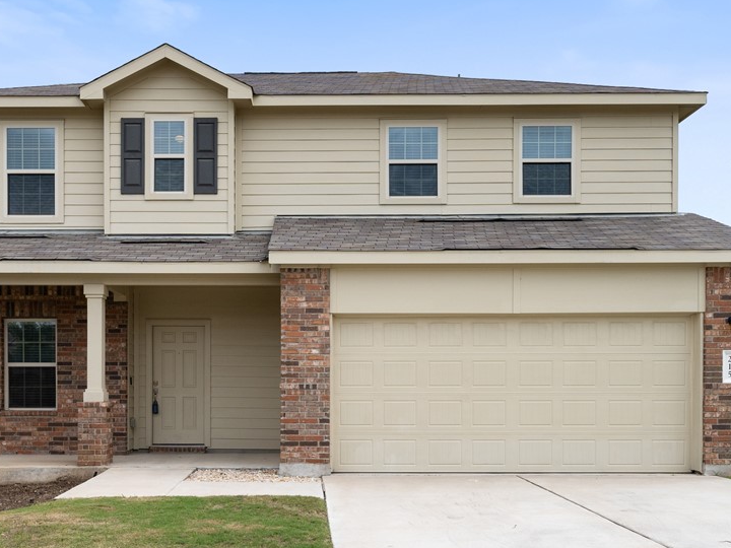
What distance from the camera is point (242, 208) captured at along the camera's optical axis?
479 inches

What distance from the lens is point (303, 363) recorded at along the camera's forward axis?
1033 cm

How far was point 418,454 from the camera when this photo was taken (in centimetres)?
1068

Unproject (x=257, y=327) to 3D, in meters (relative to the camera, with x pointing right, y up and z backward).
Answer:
(-1.76, -0.87, -12.52)

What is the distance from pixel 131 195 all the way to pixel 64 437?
3957 mm

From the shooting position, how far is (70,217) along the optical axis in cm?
1198

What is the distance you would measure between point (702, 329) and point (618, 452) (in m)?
1.98

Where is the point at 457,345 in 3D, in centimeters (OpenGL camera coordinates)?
(125, -98, -1081)

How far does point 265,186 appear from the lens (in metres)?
12.3

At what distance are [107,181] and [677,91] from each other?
8806 mm

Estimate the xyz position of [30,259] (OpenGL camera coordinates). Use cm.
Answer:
(-461, 20, -1035)

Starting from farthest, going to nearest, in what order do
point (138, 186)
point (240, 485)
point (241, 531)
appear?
point (138, 186)
point (240, 485)
point (241, 531)

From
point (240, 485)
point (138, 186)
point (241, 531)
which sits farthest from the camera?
point (138, 186)

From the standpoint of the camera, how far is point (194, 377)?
1244 centimetres

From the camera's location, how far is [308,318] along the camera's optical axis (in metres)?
10.4

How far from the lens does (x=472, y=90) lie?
1231cm

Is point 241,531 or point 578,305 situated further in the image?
point 578,305

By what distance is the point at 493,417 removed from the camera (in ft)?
35.4

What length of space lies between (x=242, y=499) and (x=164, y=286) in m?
4.76

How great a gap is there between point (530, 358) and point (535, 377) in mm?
255

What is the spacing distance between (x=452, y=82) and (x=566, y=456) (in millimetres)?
6518

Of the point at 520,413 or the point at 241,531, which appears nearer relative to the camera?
the point at 241,531
